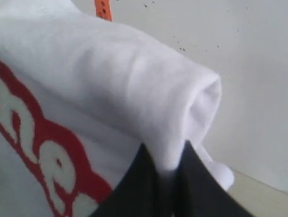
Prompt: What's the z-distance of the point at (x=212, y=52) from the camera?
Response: 0.675 m

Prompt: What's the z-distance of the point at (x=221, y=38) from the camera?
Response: 0.644 m

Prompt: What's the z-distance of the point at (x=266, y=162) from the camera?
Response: 0.744 m

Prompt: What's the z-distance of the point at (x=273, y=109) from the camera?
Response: 0.651 m

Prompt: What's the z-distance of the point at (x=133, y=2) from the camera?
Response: 0.742 m

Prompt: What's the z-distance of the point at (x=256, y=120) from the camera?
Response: 0.695 m

